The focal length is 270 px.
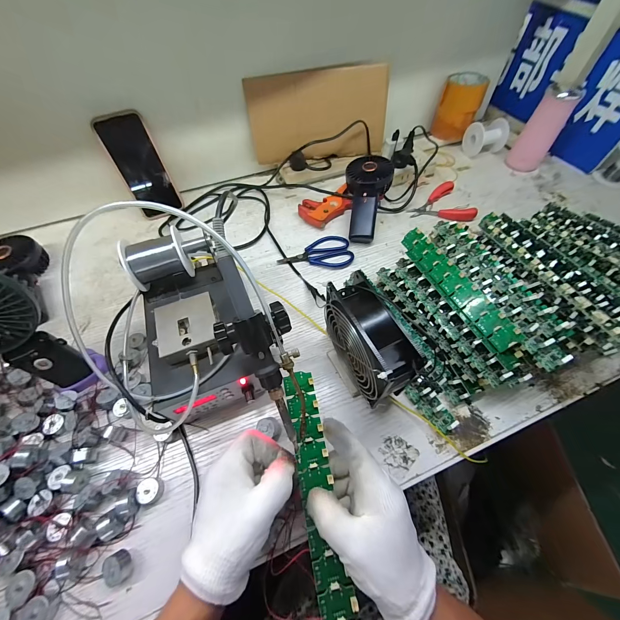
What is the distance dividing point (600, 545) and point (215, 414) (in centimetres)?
85.5

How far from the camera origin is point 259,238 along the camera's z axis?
0.50m

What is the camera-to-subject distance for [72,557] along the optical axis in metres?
0.25

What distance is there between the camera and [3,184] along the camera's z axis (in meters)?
0.46

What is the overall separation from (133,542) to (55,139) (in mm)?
607

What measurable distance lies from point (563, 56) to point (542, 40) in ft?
0.22

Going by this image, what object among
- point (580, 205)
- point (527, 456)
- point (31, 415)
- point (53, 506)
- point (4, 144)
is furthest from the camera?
point (527, 456)

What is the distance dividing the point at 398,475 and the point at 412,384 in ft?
0.34

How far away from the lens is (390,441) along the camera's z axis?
318 millimetres

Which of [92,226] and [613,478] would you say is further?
[613,478]

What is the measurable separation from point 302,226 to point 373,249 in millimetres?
139

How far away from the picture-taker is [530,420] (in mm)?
323

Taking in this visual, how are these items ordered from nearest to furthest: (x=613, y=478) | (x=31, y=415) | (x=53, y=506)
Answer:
(x=53, y=506) < (x=31, y=415) < (x=613, y=478)

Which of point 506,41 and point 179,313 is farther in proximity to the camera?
point 506,41

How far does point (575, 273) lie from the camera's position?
1.166 feet

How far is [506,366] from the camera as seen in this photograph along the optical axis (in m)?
0.30

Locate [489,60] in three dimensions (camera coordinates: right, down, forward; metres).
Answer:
(0.387, -0.537, 0.586)

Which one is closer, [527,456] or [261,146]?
[261,146]

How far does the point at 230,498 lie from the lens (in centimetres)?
21.5

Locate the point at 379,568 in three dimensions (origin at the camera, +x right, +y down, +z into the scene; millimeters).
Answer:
(53, 197, 208)

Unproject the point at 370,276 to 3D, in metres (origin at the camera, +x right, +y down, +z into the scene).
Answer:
(0.099, -0.055, 0.445)

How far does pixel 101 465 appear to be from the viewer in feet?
1.03

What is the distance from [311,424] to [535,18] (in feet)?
2.88
